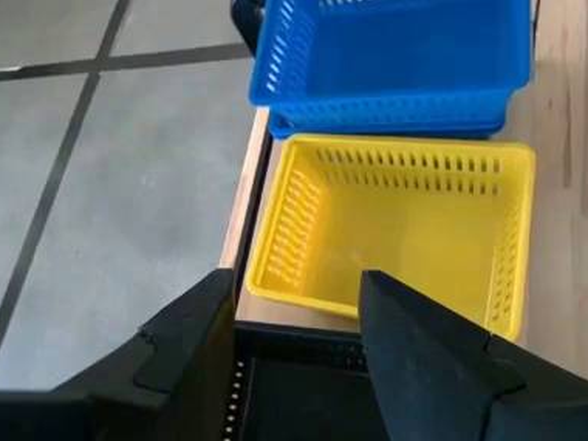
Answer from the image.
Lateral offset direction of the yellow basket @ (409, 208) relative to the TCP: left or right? right
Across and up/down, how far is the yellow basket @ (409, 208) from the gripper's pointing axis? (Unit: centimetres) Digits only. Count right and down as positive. [9.7, 7.0]
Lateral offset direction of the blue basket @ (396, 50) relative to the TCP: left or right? right
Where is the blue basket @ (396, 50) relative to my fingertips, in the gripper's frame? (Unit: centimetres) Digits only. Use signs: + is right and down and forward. [10.4, -3.6, 34.9]
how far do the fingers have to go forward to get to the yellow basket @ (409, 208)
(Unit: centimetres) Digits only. 24.9
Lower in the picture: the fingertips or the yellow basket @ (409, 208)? the fingertips
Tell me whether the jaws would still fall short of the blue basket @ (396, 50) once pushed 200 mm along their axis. yes
